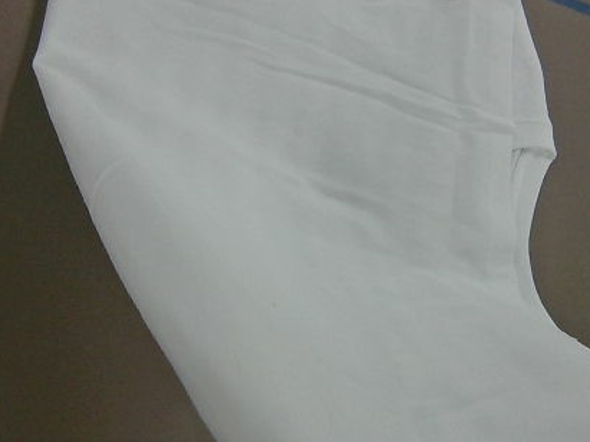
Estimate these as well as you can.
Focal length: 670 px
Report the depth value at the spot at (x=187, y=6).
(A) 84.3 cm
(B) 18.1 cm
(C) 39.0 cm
C

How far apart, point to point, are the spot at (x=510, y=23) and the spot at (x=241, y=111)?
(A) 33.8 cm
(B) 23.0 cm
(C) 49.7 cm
B

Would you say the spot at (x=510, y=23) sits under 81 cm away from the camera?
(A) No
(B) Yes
B

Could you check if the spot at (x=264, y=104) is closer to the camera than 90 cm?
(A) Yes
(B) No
A

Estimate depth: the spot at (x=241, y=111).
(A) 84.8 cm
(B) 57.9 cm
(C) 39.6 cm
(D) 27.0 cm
C

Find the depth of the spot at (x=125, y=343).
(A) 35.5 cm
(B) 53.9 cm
A

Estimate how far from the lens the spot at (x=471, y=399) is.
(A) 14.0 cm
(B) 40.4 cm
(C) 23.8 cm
B

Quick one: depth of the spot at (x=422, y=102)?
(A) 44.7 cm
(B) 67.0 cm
A

